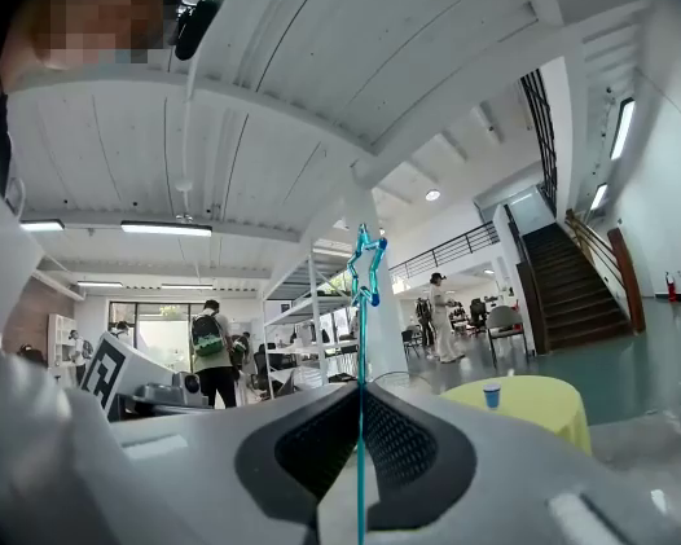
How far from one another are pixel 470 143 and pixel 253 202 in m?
6.802

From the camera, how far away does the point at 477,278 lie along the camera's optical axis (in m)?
6.442

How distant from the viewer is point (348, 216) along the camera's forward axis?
202.5cm

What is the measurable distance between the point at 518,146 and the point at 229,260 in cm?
885.2

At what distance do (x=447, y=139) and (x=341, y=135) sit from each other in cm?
559.9

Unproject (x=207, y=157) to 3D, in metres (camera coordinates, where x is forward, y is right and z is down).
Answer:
(1.620, -1.307, -1.122)

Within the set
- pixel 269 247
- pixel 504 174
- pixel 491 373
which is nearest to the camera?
pixel 491 373

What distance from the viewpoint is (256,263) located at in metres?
4.186

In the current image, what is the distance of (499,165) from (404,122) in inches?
248.14

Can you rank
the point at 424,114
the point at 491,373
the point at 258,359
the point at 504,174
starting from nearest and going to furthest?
the point at 424,114
the point at 491,373
the point at 258,359
the point at 504,174

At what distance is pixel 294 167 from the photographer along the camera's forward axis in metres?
1.994

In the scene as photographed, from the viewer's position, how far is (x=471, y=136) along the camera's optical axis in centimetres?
475.6

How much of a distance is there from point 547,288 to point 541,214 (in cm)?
451.5

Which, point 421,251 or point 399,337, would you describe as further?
point 421,251

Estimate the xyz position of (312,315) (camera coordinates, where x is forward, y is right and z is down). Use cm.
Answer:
(271.2, -39.6, 59.4)

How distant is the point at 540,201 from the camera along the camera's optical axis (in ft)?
15.214

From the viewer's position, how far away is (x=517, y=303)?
1.965 m

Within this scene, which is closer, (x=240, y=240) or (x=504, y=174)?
(x=240, y=240)

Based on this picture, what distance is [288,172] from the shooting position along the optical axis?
2.056m

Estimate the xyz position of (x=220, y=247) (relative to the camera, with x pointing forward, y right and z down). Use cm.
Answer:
(333.9, -216.8, -46.1)

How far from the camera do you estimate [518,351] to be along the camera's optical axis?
6.787 ft

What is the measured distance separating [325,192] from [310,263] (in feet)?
4.017

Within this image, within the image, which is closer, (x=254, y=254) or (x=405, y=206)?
(x=254, y=254)
